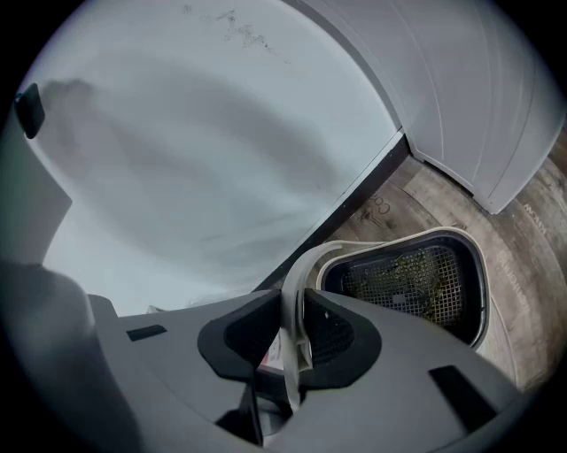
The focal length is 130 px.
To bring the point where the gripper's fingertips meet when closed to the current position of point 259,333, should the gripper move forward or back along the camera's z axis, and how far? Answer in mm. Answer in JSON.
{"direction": "back", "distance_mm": 33}

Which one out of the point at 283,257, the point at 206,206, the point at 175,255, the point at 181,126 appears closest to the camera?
the point at 181,126

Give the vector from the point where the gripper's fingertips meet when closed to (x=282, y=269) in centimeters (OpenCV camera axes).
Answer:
(-1.2, 13.6, 44.6)

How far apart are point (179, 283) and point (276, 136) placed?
626mm

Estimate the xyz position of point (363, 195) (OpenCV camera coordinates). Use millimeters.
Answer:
(220, -84, 347)

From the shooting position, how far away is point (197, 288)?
1.656 ft

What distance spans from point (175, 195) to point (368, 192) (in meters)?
0.47

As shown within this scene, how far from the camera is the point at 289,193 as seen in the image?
0.30 metres

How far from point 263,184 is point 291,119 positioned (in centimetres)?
13.5

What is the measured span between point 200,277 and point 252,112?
1.780ft

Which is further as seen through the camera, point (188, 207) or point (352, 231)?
point (352, 231)

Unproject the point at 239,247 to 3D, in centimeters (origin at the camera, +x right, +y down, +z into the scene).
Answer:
(-14.0, 6.6, 38.2)

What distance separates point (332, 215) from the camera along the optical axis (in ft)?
1.23

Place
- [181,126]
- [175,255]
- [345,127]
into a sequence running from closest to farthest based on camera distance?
[181,126] → [345,127] → [175,255]

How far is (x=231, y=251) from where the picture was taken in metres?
0.39

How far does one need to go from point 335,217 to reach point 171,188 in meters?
0.41

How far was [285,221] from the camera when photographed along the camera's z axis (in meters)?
0.36

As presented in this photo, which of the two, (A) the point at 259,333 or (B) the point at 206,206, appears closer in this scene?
(A) the point at 259,333

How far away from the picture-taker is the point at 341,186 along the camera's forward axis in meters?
0.32

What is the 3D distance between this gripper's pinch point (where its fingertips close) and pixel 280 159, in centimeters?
22.3

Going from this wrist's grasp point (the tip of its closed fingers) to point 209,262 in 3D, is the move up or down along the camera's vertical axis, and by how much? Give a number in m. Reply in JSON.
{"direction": "down", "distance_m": 0.069}

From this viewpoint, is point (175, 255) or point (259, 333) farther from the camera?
point (175, 255)

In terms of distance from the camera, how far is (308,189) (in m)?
0.30

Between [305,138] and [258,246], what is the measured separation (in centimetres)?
31.5

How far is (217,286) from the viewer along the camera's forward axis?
525 mm

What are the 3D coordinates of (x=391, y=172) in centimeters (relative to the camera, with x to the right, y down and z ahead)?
(29.0, -14.8, 30.1)

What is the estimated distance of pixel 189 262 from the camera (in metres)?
0.37
